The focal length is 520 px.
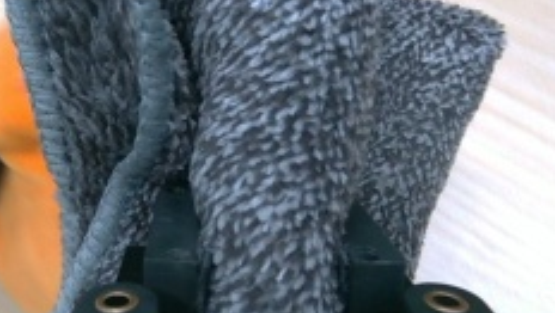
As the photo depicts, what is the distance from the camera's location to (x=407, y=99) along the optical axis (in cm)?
11.4

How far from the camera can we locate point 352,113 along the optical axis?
0.08 m

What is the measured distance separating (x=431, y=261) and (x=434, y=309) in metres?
0.15

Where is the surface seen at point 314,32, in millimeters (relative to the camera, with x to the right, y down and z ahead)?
(5, -18, 79)

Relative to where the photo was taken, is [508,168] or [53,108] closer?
[53,108]

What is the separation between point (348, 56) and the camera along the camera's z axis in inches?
3.17

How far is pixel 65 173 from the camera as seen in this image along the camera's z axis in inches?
3.66

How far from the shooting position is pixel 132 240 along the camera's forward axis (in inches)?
3.54

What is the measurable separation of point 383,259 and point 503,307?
0.489 ft

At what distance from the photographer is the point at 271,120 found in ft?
0.25

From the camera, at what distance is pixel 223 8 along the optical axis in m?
0.08

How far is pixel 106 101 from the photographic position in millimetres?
91

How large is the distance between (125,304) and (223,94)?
0.04 metres

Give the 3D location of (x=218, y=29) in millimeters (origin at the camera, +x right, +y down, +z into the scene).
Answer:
(-10, -20, 83)

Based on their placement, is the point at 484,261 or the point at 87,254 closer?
the point at 87,254

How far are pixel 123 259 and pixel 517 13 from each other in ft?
0.82

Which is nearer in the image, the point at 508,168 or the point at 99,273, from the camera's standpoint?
the point at 99,273

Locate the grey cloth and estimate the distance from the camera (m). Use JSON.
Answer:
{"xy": [273, 53], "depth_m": 0.079}
